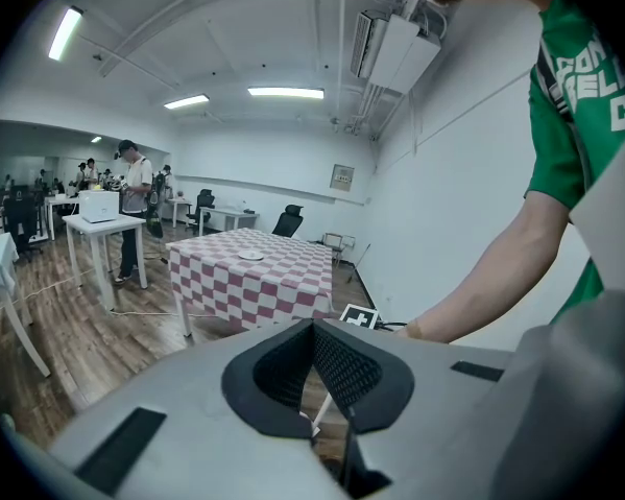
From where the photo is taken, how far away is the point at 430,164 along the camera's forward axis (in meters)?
1.210

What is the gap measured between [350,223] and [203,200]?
11.218 ft

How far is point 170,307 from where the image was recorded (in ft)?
3.761

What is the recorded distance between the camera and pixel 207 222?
12.376ft

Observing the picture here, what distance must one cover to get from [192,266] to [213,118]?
413.7 centimetres

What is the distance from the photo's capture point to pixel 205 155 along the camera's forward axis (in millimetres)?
3241

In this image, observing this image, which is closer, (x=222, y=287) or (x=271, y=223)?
(x=222, y=287)

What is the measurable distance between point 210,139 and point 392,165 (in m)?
4.318

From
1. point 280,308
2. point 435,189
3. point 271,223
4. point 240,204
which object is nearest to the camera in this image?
point 280,308

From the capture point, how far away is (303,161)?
3202 mm

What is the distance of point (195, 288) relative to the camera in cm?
77.6

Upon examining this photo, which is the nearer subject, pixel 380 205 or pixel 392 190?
pixel 392 190

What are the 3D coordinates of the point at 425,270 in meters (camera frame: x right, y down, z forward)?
(0.930, 0.179, 1.149)

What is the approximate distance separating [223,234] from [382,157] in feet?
10.329

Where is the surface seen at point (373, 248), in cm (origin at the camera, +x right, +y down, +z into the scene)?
(99.6, -1.3, 251.1)

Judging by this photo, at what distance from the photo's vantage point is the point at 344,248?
365.8 cm

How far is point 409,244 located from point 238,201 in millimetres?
3229

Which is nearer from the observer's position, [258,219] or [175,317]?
[175,317]

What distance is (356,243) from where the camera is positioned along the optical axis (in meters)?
3.558

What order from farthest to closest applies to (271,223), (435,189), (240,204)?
(271,223), (240,204), (435,189)

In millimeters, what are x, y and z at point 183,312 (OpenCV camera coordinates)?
(-918, 457, 900)

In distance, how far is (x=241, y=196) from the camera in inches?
139.83

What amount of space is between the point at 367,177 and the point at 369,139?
0.903 meters
